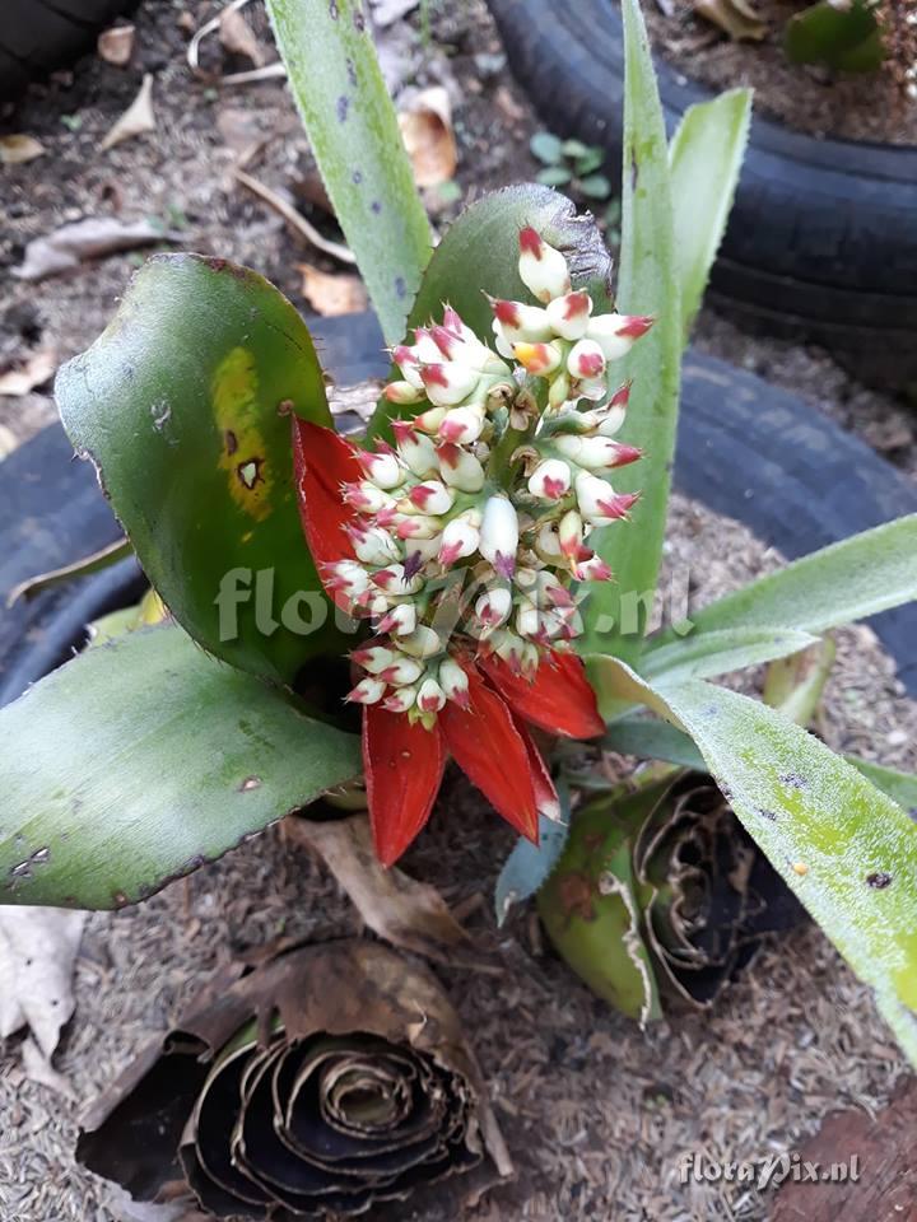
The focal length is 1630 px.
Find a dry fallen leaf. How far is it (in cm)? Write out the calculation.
Pixel: (381, 887)
Endpoints: (292, 817), (460, 956)
Span in the image = √((460 - 292)² + (956 - 817)²) = 218 px
Physical span ≈ 7.4 cm
Distance from the camera = focal length × physical span / span in the image = 1630 × 7.4 / 218 = 55.3 cm
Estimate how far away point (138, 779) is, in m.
0.439
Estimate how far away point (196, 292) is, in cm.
43.9
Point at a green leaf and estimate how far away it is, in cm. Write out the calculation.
Pixel: (208, 449)
Endpoints: (162, 255), (254, 671)
Span in the image = √((254 - 162)² + (671 - 255)²) = 426 px
Physical span ≈ 11.7 cm
Distance from the camera = focal length × physical span / span in the image = 1630 × 11.7 / 426 = 44.8 cm
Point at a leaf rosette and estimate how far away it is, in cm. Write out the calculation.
Pixel: (303, 1097)
Endpoints: (85, 1128), (479, 1074)
Span in the image = √((479 - 85)² + (1128 - 1074)²) = 398 px
Physical span ≈ 12.8 cm
Distance from the camera = focal length × physical span / span in the image = 1630 × 12.8 / 398 = 52.4 cm
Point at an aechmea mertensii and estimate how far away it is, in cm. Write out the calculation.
Pixel: (476, 544)
Endpoints: (395, 859), (527, 228)
Span in the image = √((527 - 395)² + (859 - 228)²) = 645 px
Physical span ≈ 16.7 cm
Distance from the camera = focal length × physical span / span in the image = 1630 × 16.7 / 645 = 42.2 cm
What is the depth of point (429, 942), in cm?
57.2
